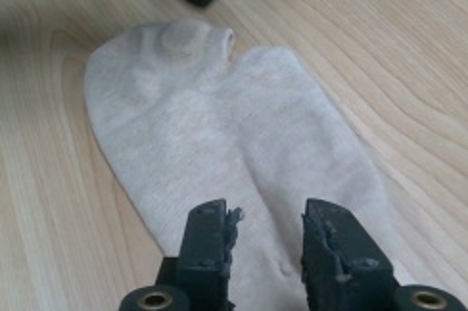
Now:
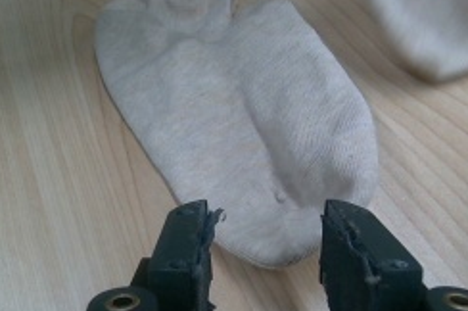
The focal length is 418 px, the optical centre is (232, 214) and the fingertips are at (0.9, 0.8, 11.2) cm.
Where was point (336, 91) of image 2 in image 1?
[344, 156]
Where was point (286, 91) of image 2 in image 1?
[290, 152]
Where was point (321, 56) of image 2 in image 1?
[326, 116]
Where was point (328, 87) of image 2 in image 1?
[335, 152]
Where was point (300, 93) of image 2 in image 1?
[304, 156]
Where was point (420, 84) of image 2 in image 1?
[431, 135]
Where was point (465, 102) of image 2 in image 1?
out of view
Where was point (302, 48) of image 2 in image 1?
[304, 106]
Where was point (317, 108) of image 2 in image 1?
[324, 173]
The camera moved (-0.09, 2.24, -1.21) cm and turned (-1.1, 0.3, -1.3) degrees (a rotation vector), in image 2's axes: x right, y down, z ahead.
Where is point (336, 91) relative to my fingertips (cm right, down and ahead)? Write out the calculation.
Match in image 1: (344, 156)
Lens distortion: small
With the camera's turn undone = (344, 156) rotated by (1.1, -0.3, 1.3) degrees = (343, 150)
Parallax in y = 150 - 91 = 59 px
Pixels from centre = 150 - 214 = -64 px
Depth = (focal length * move down - pixels from centre * move ahead) / parallax = (418 * 2.24 - (-64) * (-1.21)) / 59 = (936.32 - 77.44) / 59 = 858.88 / 59 = 14.6 cm
Right of the camera = (x - centre x) * depth / focal length = (336 - 232) * 14.6 / 418 = 3.6 cm
Down from the camera = (y - centre y) * depth / focal length = (91 - 214) * 14.6 / 418 = -4.3 cm
From the fingertips = (right, down, depth) - fingertips = (3.6, -4.3, 14.6) - (0.9, 0.8, 11.2) = (2.7, -5.1, 3.4) cm
Between the fingers? no
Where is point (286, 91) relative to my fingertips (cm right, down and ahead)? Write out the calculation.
Match in image 1: (290, 152)
Lens distortion: small
With the camera's turn undone = (290, 152) rotated by (1.1, -0.3, 1.3) degrees = (289, 145)
Parallax in y = 145 - 91 = 54 px
Pixels from centre = 145 - 214 = -69 px
Depth = (focal length * move down - pixels from centre * move ahead) / parallax = (418 * 2.24 - (-69) * (-1.21)) / 54 = (936.32 - 83.49) / 54 = 852.83 / 54 = 15.8 cm
Right of the camera = (x - centre x) * depth / focal length = (286 - 232) * 15.8 / 418 = 2.0 cm
Down from the camera = (y - centre y) * depth / focal length = (91 - 214) * 15.8 / 418 = -4.6 cm
From the fingertips = (right, down, depth) - fingertips = (2.0, -4.6, 15.8) - (0.9, 0.8, 11.2) = (1.1, -5.4, 4.6) cm
Between the fingers? no
